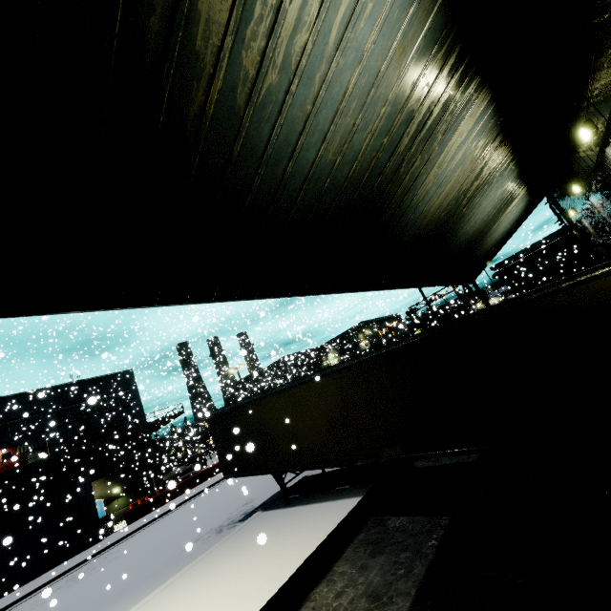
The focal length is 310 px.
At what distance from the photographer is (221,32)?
295 cm

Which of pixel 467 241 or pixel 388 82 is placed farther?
pixel 467 241

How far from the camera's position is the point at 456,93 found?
5980mm

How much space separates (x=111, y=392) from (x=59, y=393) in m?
4.69

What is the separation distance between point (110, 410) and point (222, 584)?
33.7 metres

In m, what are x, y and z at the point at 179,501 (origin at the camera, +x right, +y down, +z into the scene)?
(-9.92, 15.50, 24.14)

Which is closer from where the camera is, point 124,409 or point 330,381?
point 330,381

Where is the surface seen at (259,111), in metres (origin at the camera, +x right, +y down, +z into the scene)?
(-0.56, -2.34, 3.68)

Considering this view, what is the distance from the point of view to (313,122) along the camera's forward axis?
4281 millimetres

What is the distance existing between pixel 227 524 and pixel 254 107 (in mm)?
15340

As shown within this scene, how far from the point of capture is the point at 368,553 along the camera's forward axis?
22.9 ft

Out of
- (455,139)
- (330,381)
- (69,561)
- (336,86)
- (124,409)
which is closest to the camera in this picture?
(336,86)

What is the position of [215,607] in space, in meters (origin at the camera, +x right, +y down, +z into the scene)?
(-1.92, 6.43, 6.50)

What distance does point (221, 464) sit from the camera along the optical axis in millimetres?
13211

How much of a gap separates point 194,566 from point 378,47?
1337 centimetres

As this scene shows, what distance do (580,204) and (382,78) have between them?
1221 centimetres

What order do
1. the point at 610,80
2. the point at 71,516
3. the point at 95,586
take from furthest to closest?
the point at 71,516 → the point at 95,586 → the point at 610,80

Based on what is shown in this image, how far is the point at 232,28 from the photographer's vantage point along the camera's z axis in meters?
2.98

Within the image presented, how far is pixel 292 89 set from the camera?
377 centimetres

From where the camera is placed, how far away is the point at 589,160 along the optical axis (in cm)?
770

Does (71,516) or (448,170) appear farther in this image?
(71,516)

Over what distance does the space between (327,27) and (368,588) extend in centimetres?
909

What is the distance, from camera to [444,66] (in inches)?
207
